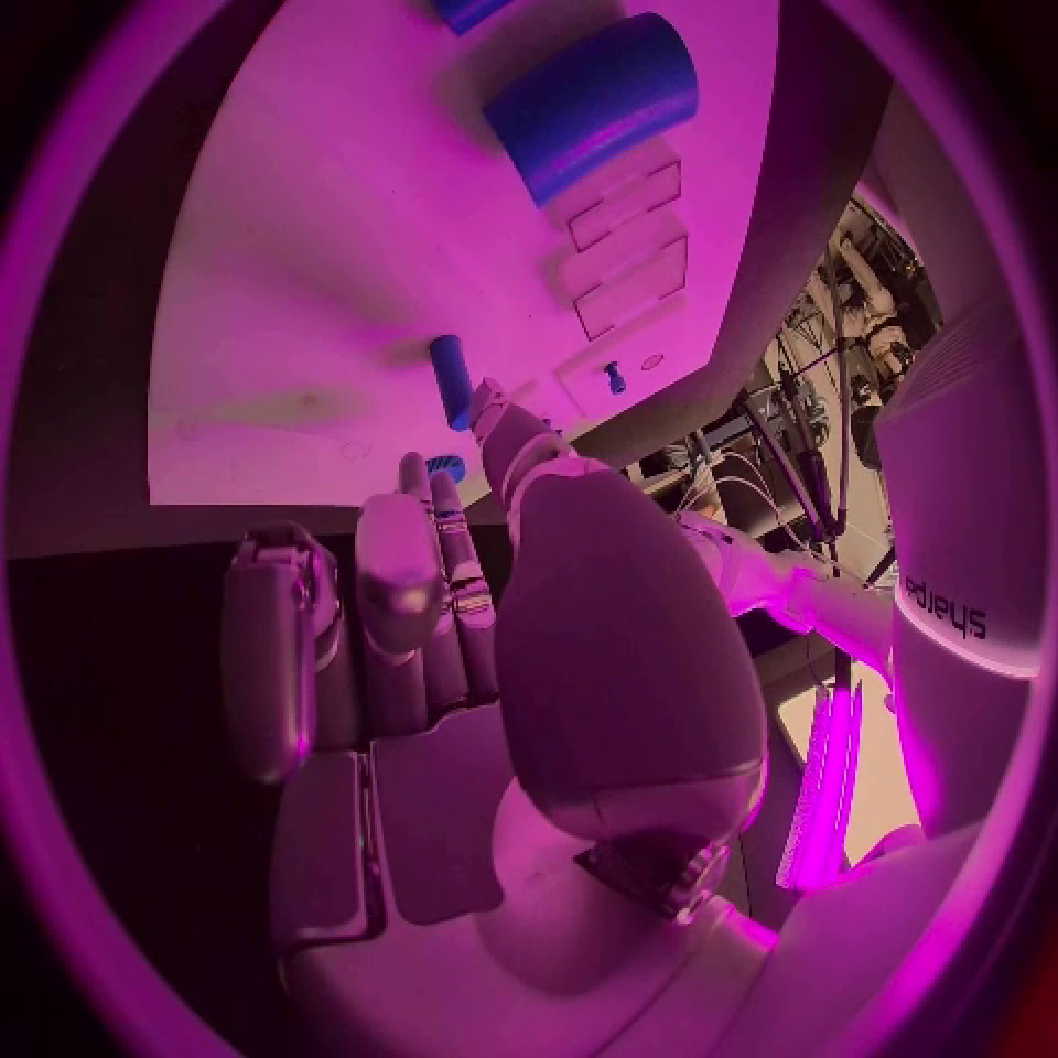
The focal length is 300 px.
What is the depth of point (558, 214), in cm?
10.3
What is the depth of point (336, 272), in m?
0.09
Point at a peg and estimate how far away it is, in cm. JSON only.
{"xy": [450, 382], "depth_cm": 13.0}
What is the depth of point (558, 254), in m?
0.12
